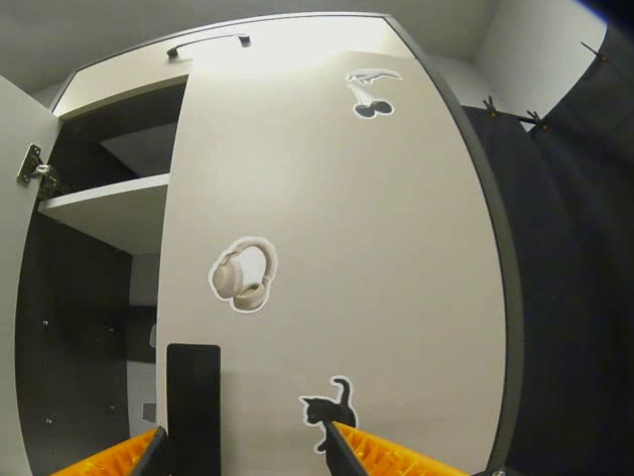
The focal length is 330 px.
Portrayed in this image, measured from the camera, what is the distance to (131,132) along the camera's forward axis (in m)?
0.426

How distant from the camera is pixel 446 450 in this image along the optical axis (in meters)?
0.173

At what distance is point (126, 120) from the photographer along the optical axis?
39.4cm

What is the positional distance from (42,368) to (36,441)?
0.124 metres

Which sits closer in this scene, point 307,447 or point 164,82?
point 307,447

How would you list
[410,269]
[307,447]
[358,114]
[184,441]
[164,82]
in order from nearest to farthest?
[184,441], [307,447], [410,269], [358,114], [164,82]

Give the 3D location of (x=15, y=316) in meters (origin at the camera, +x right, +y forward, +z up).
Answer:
(-0.354, 0.247, -0.096)

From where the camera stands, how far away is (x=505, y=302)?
21.2 centimetres

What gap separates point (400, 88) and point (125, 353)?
0.631 meters

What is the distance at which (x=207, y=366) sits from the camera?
0.162 metres

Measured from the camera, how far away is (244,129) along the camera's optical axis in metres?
0.271

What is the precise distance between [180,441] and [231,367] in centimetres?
6.7

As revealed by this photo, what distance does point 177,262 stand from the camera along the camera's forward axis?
220 mm

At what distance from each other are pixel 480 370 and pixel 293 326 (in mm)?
143

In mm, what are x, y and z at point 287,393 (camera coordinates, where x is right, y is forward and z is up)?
(-15, 187, -114)

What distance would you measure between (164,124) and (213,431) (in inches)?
18.21

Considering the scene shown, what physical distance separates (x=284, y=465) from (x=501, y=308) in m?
0.201

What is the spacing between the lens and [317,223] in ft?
0.765

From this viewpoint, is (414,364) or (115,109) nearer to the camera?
(414,364)

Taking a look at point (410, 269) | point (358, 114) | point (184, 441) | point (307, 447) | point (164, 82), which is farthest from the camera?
point (164, 82)

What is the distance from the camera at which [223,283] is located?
0.214 m

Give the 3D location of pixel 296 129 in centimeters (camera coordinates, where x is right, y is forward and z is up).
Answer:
(-1.3, 26.9, 10.8)

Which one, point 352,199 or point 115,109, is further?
point 115,109
